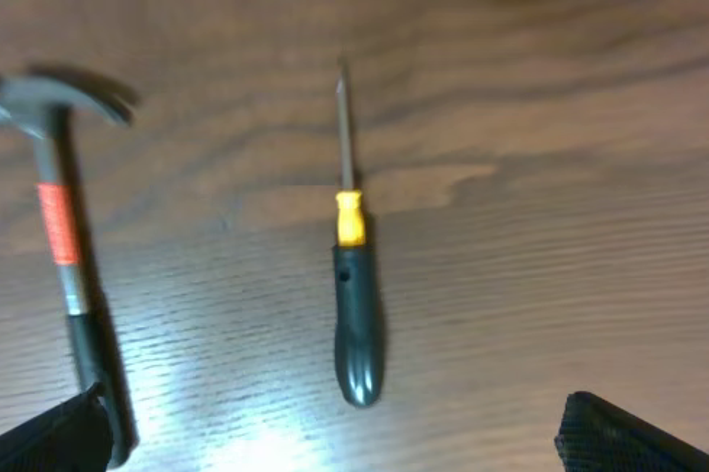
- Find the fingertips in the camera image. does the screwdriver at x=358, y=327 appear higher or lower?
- higher
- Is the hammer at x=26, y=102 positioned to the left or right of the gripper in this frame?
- left
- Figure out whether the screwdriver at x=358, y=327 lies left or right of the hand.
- right
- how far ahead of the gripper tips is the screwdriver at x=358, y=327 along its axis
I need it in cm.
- around 10.6 centimeters
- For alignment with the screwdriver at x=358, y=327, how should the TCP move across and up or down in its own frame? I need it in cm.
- 1.2 centimeters to the right, 4.4 centimeters down
